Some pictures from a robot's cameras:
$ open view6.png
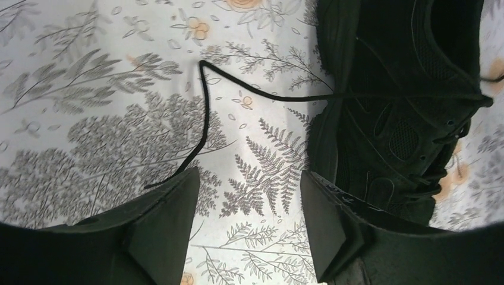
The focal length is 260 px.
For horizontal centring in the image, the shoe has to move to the left.
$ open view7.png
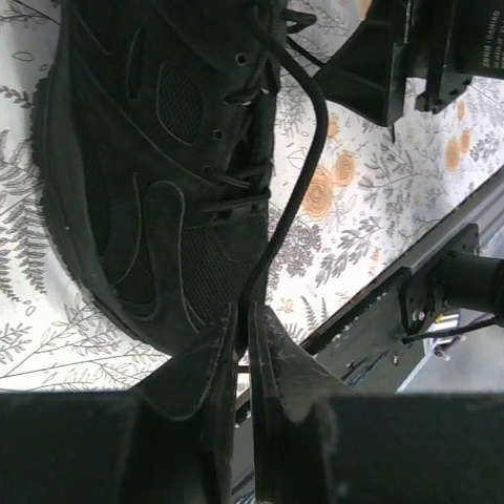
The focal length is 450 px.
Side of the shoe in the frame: left.
